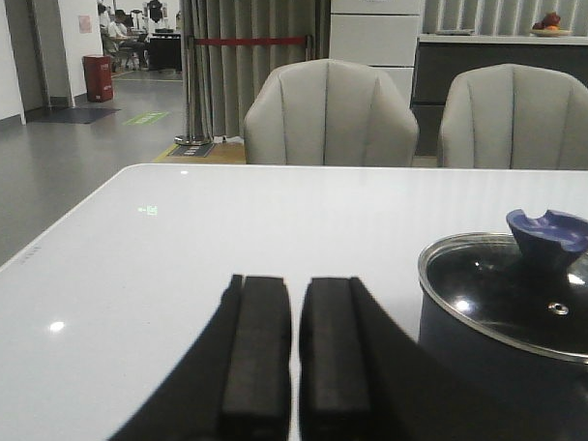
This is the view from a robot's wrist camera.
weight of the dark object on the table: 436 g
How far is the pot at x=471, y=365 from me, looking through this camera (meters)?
About 0.313 m.

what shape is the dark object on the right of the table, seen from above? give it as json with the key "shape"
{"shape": "round"}

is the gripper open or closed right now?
closed, or very nearly

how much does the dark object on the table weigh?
436 g

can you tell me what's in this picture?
a black gripper is over a white table with a dark, round pot-like object on the right that has a blue piece on top, and there are pale chairs and cabinets behind.

